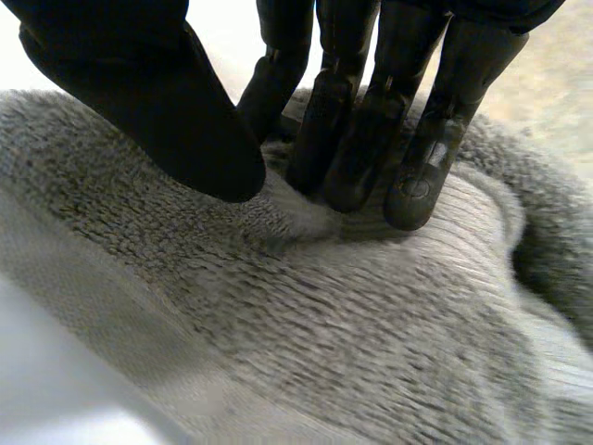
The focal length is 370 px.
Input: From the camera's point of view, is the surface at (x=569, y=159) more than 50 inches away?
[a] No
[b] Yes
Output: a
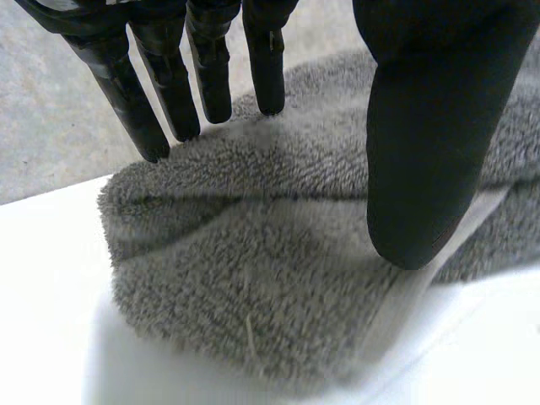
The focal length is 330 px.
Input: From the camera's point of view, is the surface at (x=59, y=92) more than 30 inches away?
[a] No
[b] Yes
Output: a
